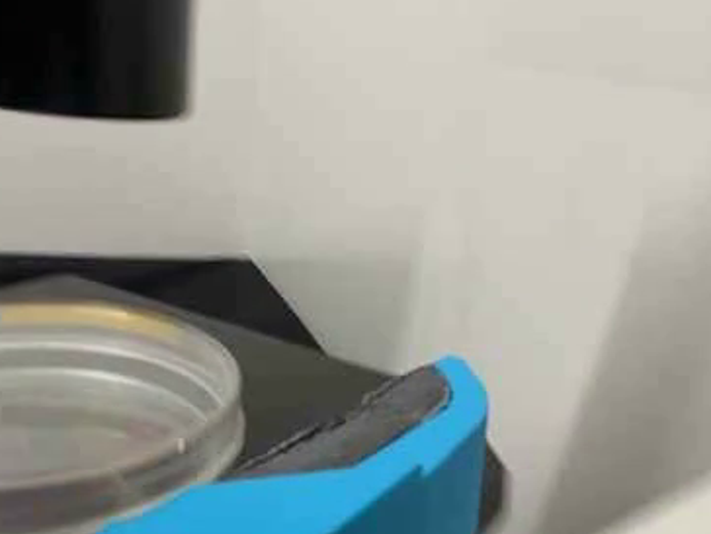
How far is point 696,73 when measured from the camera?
32.5cm

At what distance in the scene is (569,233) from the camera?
395mm

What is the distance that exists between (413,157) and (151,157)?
14.22 inches

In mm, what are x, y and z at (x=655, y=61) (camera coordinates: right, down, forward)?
(118, -80, 345)

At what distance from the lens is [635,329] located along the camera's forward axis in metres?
0.352

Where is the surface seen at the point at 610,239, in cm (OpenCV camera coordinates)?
(10.7, -1.1, 36.8)

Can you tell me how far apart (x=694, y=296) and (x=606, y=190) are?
0.219 ft

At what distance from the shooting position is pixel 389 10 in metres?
0.576

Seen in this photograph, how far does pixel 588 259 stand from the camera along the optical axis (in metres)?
0.381

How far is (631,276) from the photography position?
35.6cm

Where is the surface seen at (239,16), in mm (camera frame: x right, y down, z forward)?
(-108, -232, 825)

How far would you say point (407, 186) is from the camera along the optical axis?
55.1 centimetres

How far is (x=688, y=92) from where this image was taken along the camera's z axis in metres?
0.329

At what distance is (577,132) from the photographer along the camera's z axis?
390mm
